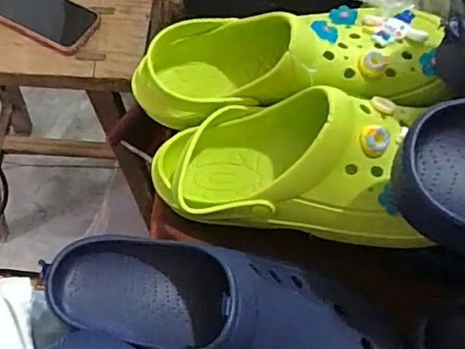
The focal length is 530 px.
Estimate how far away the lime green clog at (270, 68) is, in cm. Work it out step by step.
Edge pixels: (130, 80), (438, 51)
Real span ≈ 27.5 cm
Span in pixels = √((438 − 130)² + (80 − 51)²) = 309 px
Distance from the camera = focal length × real span / span in pixels = 530 × 27.5 / 309 = 47.2 cm
